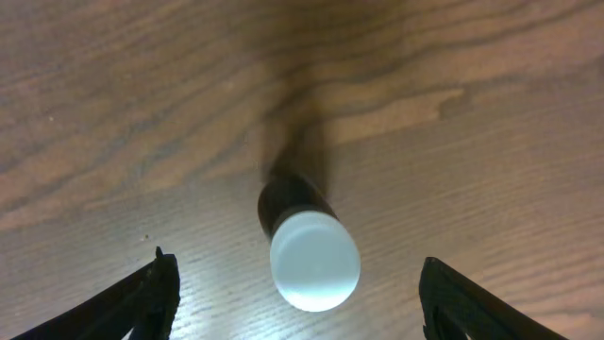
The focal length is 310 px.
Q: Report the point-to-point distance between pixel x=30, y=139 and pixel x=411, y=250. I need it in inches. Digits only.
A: 10.4
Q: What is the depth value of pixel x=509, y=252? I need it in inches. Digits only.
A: 8.9
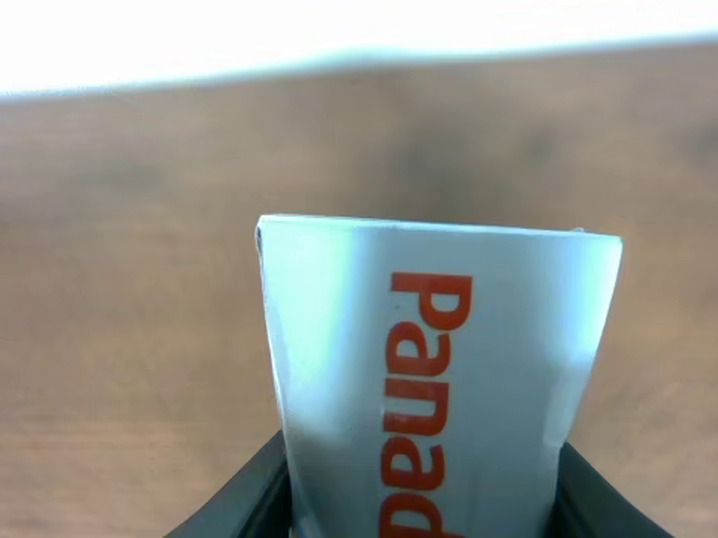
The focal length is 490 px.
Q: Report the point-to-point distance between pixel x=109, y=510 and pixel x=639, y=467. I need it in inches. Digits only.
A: 11.7
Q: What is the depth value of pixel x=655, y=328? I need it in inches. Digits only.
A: 10.4
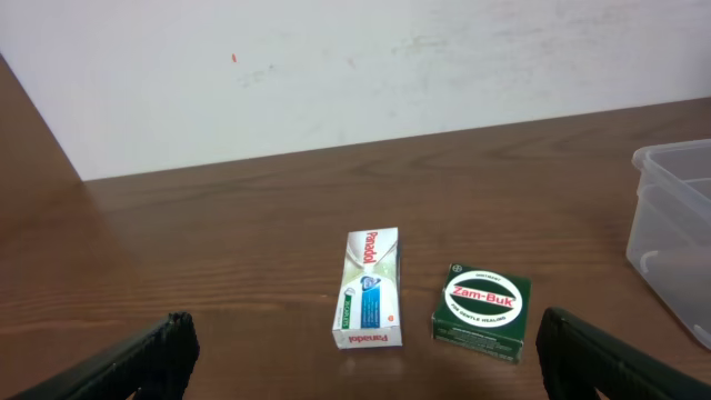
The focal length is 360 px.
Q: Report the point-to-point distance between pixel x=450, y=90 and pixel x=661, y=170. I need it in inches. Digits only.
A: 14.1
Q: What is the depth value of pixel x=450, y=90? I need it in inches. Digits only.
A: 22.3
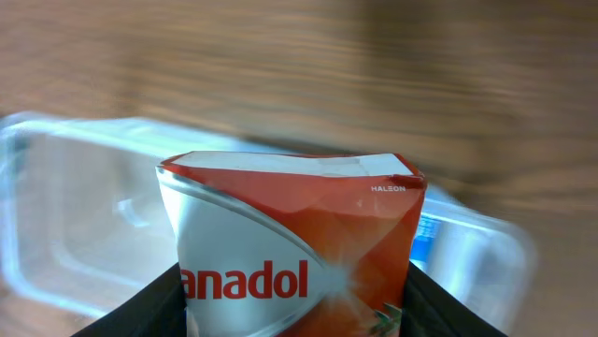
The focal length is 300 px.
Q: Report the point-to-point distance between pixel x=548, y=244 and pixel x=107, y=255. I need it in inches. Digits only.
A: 16.4
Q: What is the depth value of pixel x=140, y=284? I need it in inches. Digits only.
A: 12.6
